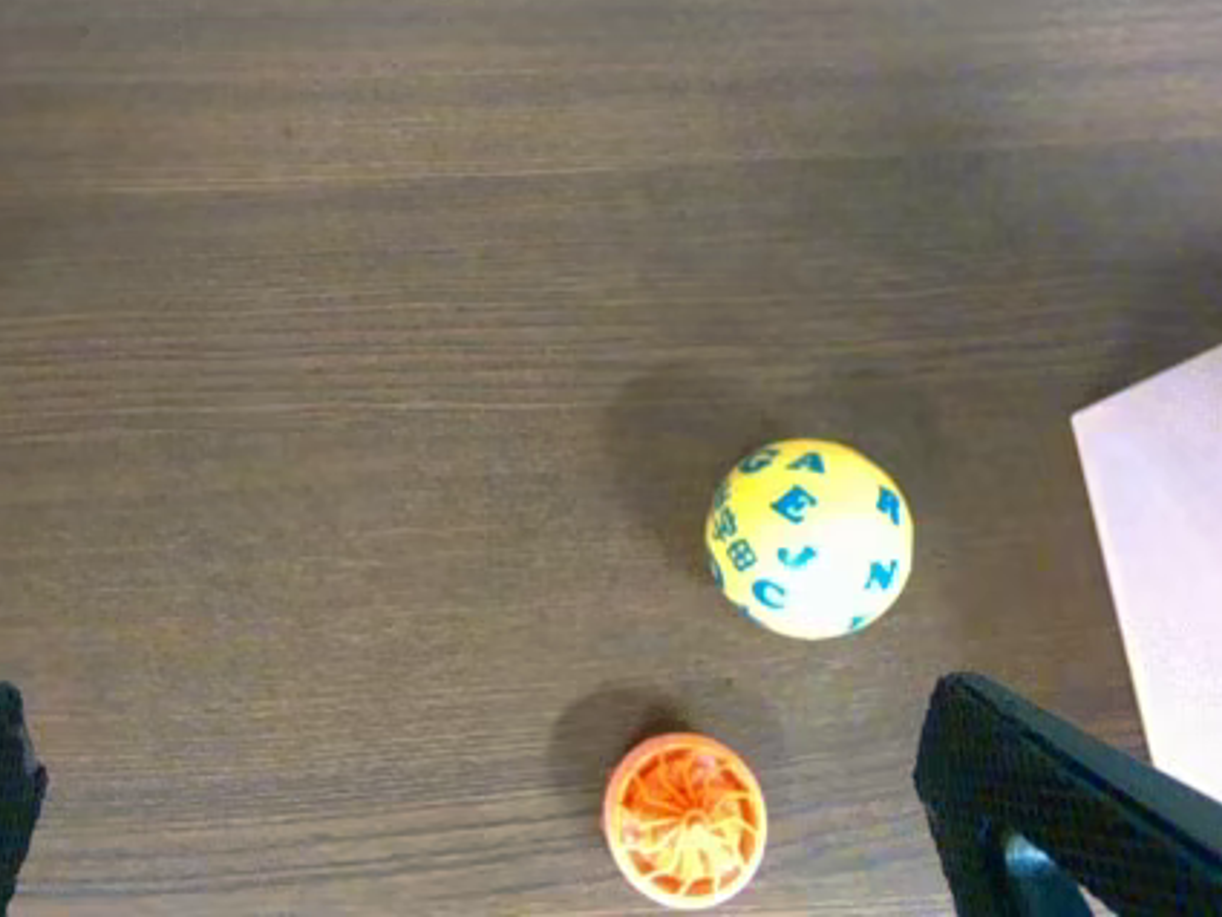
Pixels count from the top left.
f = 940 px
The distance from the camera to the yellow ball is 11.4 inches.
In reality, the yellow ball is 2.5 inches wide.
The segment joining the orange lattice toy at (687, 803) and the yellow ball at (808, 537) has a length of 3.7 inches.
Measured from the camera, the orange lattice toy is 11.7 inches away.
